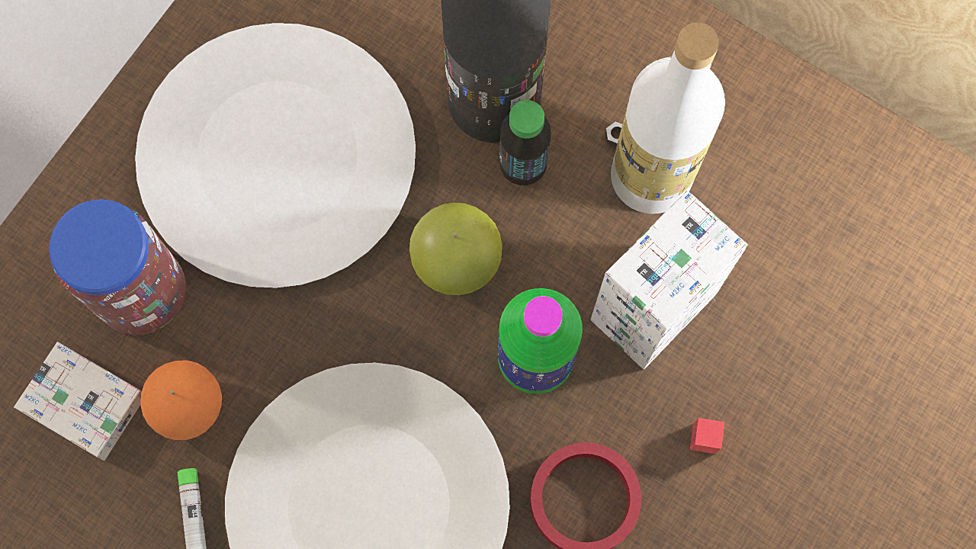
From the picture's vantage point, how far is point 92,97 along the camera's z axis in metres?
2.053

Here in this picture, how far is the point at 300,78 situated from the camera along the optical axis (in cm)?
135.7

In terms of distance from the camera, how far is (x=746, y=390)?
1288 millimetres

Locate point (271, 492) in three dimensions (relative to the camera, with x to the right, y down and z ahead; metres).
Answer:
(-0.189, 0.190, 1.254)

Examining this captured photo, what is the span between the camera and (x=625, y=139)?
1.215 metres

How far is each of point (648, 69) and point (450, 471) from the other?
389mm

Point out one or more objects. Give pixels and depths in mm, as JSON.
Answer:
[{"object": "bottle", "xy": [538, 340], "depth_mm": 1153}]

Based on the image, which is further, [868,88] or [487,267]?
[868,88]

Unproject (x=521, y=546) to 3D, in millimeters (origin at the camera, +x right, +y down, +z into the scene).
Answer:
(29, 236, 1252)

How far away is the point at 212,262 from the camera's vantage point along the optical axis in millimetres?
1303

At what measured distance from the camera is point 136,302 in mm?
1201

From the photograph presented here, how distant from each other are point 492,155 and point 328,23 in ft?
0.676

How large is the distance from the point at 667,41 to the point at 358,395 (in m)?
0.447

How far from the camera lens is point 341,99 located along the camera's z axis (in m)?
1.351

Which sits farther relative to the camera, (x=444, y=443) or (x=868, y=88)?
(x=868, y=88)

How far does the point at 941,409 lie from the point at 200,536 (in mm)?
661

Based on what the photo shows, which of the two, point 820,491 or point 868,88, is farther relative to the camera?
point 868,88

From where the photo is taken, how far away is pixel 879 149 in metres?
1.346
